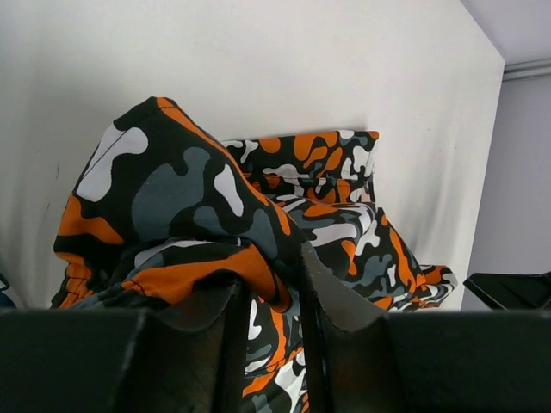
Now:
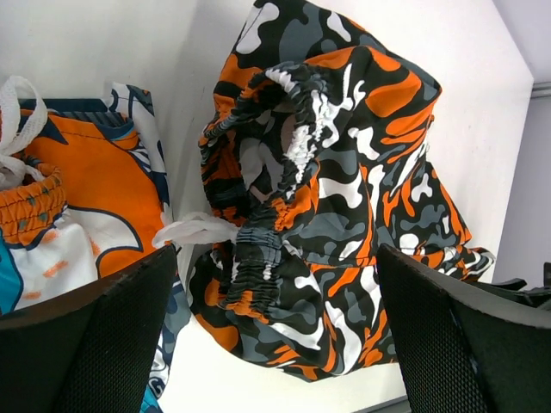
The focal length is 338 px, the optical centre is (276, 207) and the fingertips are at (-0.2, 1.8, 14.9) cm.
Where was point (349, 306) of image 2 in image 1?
[256, 410]
